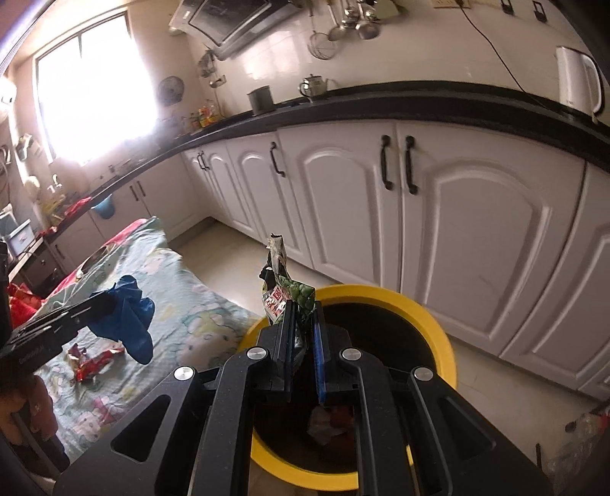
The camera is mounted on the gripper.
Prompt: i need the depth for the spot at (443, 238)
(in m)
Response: It's 0.457 m away.

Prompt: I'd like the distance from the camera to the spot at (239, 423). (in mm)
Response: Looks like 47 mm.

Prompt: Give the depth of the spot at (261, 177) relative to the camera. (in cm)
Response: 88.4 cm, roughly.

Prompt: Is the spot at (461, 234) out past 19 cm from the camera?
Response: Yes

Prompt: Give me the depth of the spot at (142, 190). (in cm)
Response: That's 136.3 cm.

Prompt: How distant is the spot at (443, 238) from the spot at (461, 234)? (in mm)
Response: They're about 46 mm apart.

